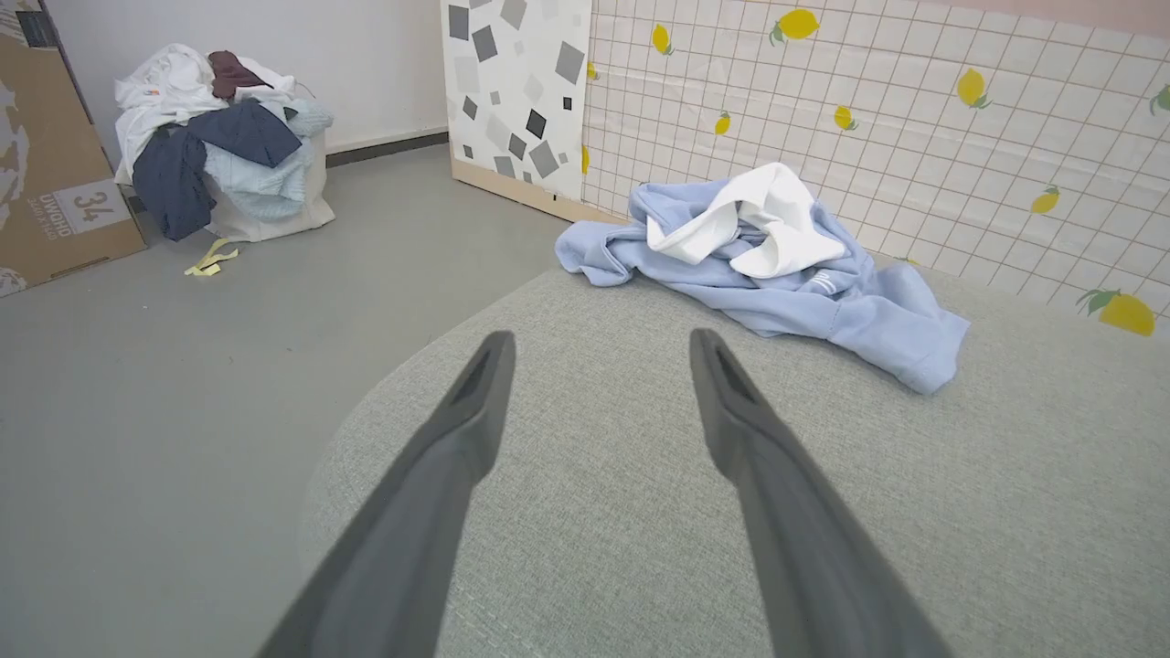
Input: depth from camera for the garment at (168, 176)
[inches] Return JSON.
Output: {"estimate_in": 37}
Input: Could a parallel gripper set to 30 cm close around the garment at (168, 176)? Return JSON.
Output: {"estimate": true}
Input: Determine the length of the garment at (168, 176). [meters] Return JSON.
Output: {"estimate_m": 0.25}
